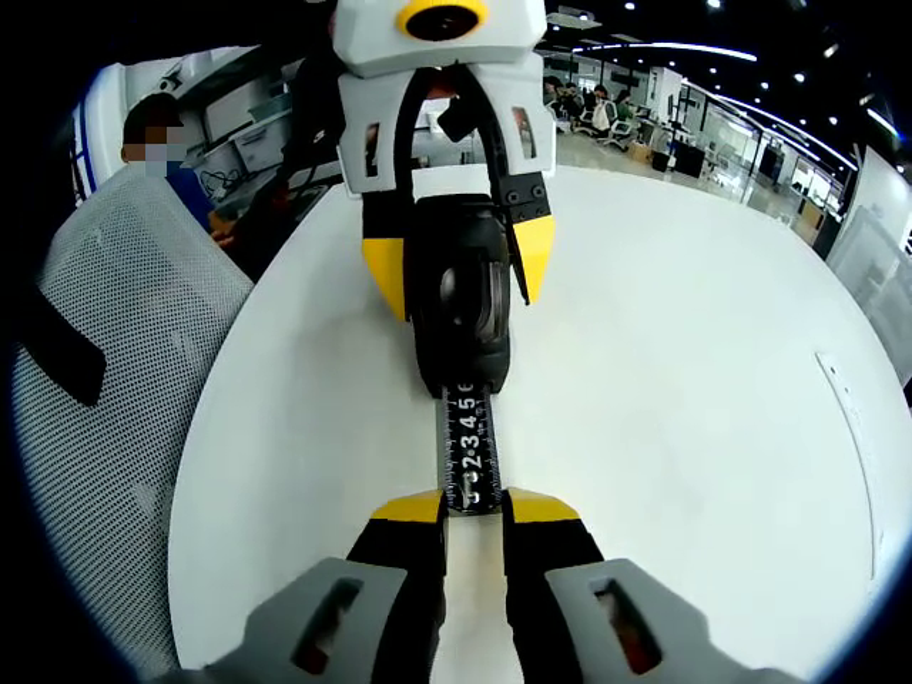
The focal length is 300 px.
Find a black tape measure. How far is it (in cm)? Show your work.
Location: (470, 448)
Edges: (444, 451), (495, 446)
Size in pixels = sqrt((495 - 444)^2 + (451 - 446)^2) = 51 px
Real size: about 2.2 cm
Depth = focal length * real size / size in pixels = 300 * 2.2 / 51 = 12.9 cm
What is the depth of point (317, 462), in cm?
13.4
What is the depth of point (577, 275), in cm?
22.3
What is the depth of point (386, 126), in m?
0.101
